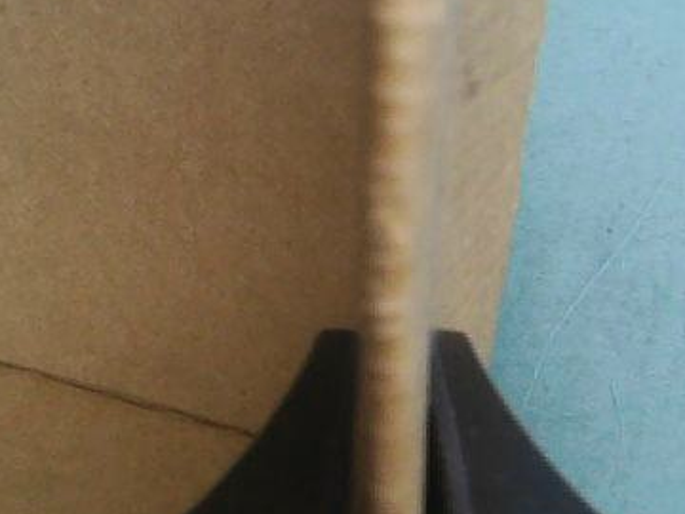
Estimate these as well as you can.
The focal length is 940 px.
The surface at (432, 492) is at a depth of 9.0 centimeters.
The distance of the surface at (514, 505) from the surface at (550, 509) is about 0.3 centimeters.
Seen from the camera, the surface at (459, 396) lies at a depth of 10.1 centimeters.
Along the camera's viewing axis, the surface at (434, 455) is 9.3 centimeters out.
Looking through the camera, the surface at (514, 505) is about 8.2 centimeters away.
